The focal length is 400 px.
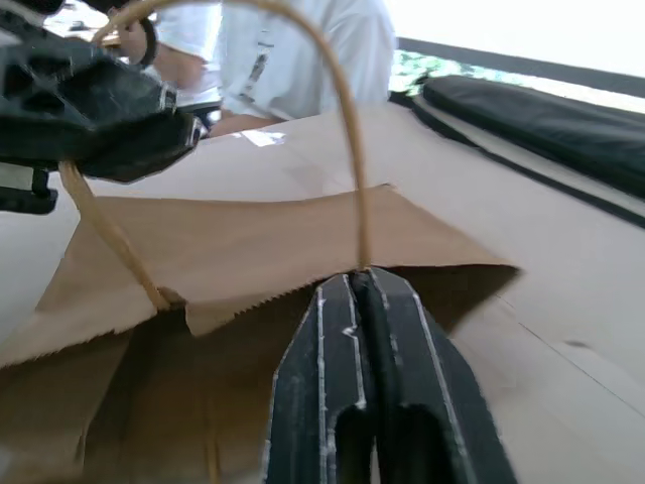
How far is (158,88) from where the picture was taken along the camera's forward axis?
102 mm

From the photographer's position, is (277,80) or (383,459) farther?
(277,80)

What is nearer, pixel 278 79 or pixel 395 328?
pixel 395 328

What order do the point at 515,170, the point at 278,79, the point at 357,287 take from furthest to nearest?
the point at 278,79
the point at 515,170
the point at 357,287

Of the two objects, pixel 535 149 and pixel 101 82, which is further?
pixel 535 149

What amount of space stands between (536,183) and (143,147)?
0.444 m

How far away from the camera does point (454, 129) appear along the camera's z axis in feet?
1.812

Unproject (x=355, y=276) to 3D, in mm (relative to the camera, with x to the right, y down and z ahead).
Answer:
(9, 8, 92)

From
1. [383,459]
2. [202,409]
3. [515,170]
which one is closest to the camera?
[383,459]

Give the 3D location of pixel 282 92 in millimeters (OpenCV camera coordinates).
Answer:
(-72, -314, 831)

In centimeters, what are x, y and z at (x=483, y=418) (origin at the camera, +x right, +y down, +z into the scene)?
(2.4, 2.6, 5.8)

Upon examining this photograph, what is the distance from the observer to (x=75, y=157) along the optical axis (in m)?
0.110

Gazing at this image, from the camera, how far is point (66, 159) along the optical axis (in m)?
0.110

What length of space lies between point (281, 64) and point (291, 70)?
0.093 feet

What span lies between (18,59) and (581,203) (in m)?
0.462

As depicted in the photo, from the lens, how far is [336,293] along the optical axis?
78 mm

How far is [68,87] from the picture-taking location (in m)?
0.103

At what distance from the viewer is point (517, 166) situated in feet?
1.563

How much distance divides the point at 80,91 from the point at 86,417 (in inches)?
5.00

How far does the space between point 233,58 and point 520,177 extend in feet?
2.346

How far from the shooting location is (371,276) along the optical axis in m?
0.086

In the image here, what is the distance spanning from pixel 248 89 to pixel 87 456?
2.788 ft

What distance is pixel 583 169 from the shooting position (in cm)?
47.0
